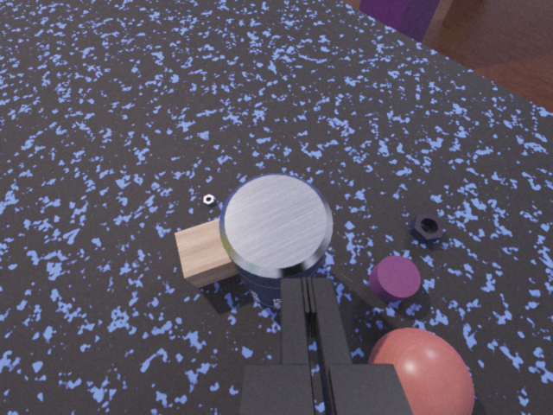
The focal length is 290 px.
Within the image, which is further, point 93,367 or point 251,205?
point 93,367

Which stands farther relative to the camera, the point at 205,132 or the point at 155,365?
the point at 205,132

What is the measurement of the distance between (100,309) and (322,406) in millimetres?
208

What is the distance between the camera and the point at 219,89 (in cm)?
38.3

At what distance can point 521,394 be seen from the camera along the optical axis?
226mm

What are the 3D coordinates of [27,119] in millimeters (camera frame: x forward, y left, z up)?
(366, 315, 111)

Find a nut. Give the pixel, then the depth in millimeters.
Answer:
(208, 202), 302 millimeters

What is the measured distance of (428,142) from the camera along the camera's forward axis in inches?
13.31

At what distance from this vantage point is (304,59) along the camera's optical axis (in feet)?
1.335

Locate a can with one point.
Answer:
(275,233)

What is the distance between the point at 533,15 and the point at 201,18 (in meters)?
2.569

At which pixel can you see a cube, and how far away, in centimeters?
(204, 254), 24.0 centimeters

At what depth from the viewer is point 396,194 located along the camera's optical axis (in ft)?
1.009

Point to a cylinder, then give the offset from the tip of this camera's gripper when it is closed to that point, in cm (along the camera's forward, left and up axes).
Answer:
[394,278], offset (9.5, -8.4, -1.8)

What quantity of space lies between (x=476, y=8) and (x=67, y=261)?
107.31 inches

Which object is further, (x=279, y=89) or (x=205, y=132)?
(x=279, y=89)

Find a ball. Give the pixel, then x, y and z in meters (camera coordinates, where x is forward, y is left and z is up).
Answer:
(427, 372), at (0.178, -0.093, -0.101)

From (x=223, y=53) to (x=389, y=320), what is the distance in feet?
1.312

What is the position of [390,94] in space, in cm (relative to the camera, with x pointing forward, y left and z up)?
(37.3, -14.8, 14.5)

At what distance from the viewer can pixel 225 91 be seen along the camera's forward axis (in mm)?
382

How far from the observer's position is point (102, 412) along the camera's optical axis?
226mm

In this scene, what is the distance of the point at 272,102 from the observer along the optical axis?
371mm
